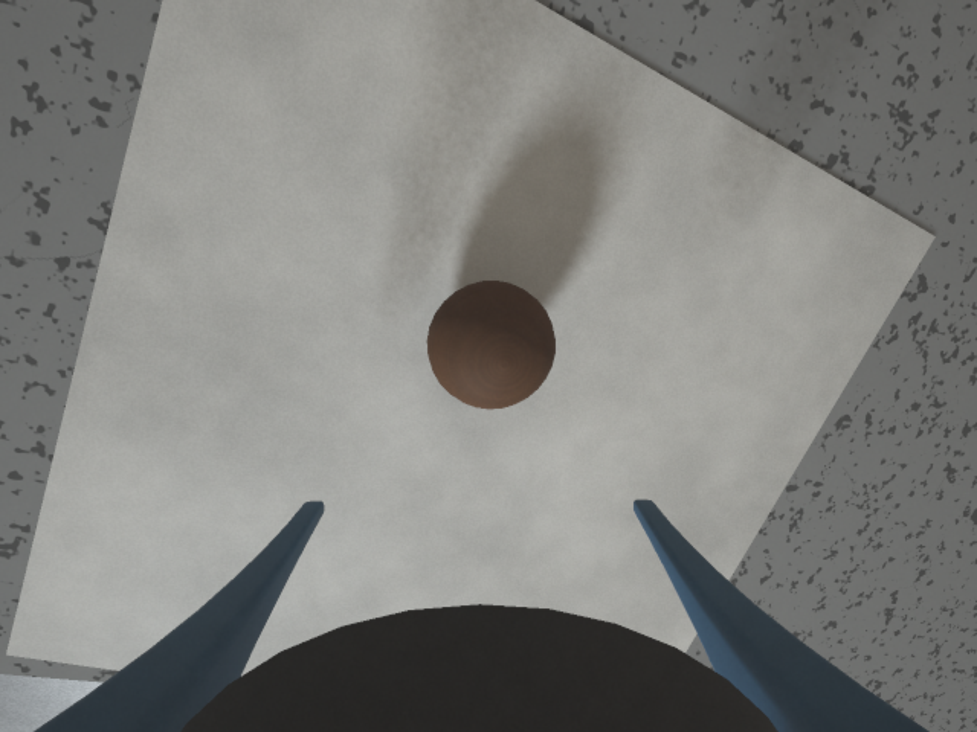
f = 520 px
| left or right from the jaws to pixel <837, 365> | Right. |
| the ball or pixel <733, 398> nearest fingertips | The ball. |
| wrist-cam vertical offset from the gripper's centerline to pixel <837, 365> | 25 mm up. |
